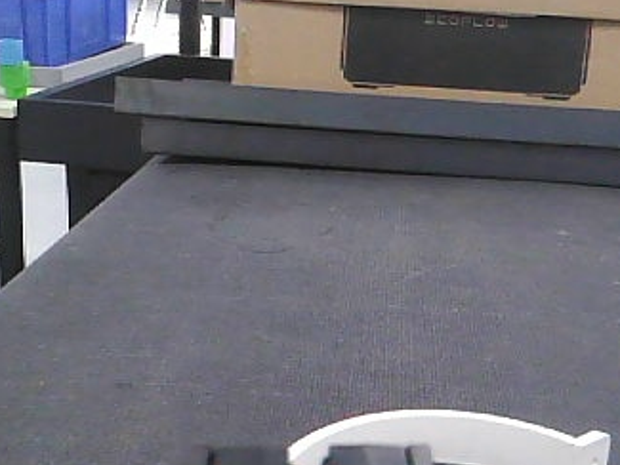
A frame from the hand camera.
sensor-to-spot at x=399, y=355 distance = 56.0cm
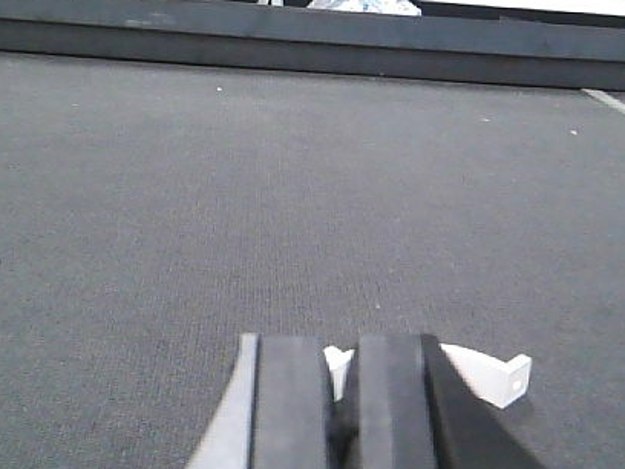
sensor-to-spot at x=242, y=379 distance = 10.2cm
